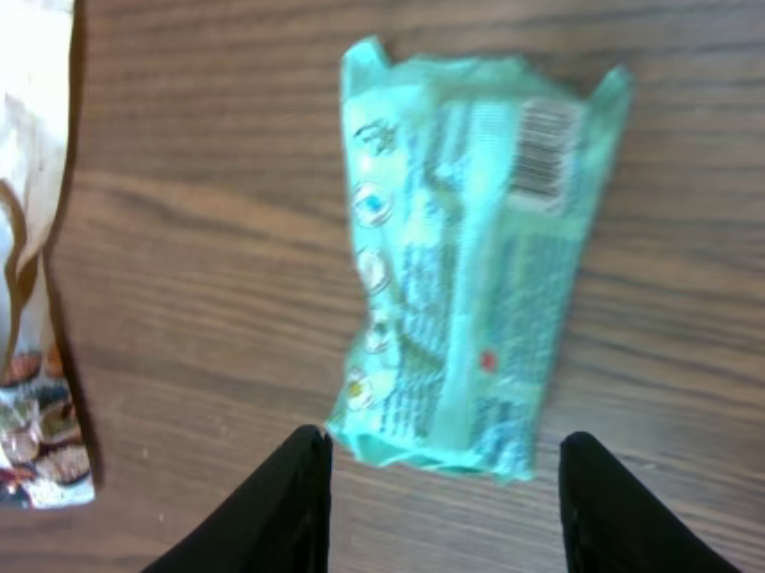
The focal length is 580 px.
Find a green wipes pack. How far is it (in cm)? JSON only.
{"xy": [479, 149], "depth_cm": 14.7}
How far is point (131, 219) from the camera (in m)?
0.214
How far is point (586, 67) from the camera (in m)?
0.165
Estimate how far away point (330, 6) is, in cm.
17.7
